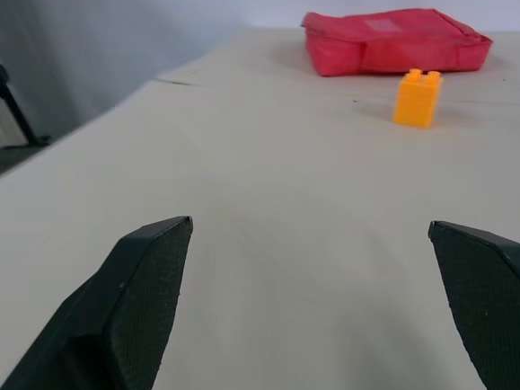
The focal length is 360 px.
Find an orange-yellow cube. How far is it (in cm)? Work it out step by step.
Location: (418, 93)
Edges: (410, 125), (422, 74)
Span in the image = √((422 - 410)² + (125 - 74)²) = 52 px
Actual span ≈ 4.5 cm
Distance from the camera = focal length · actual span / span in the image = 360 · 4.5 / 52 = 31.2 cm
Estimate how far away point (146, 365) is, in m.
0.069
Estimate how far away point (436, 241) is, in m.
0.100
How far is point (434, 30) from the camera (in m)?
0.498
